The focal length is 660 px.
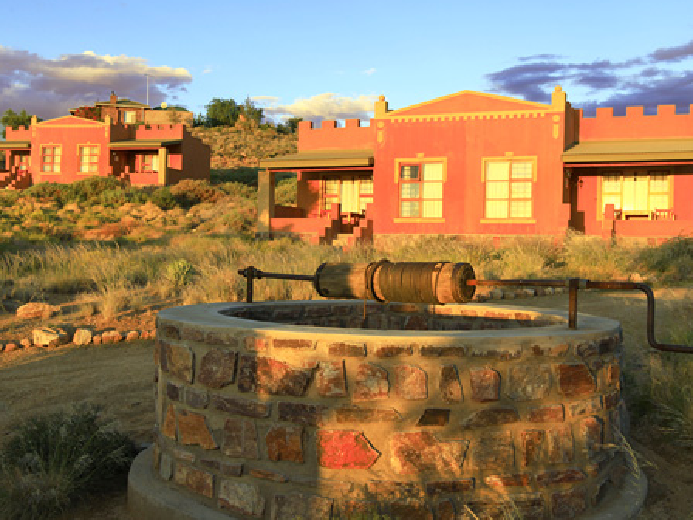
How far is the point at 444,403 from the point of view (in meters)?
3.43

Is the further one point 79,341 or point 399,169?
point 399,169

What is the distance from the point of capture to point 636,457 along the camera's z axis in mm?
4566

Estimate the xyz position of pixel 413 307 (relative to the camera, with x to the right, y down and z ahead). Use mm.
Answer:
(569, 397, 5519)

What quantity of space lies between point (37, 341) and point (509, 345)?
7.47 meters

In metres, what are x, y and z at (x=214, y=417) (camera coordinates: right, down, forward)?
(-0.76, 0.90, 3.79)

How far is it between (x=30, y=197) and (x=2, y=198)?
122cm

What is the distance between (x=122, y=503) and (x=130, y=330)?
17.4ft

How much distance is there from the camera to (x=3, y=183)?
3546cm

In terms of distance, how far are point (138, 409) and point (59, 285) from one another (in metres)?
6.18

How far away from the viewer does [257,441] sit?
11.9 feet

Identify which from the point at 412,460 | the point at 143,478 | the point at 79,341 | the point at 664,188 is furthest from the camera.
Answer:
the point at 664,188

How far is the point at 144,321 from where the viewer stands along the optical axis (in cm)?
1002

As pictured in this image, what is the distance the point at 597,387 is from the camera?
378cm

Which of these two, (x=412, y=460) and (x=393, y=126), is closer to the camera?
(x=412, y=460)

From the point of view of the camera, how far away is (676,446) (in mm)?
5084

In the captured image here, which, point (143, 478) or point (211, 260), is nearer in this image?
point (143, 478)

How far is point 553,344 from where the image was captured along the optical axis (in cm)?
355

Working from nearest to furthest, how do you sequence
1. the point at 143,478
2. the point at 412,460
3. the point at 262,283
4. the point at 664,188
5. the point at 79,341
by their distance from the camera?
the point at 412,460, the point at 143,478, the point at 79,341, the point at 262,283, the point at 664,188

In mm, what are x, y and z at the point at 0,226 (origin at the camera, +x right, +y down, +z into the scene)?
(-12874, -1242, 24683)

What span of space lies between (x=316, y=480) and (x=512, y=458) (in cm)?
104

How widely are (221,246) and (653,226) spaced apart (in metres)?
11.7

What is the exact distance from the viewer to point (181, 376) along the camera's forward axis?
13.1 feet
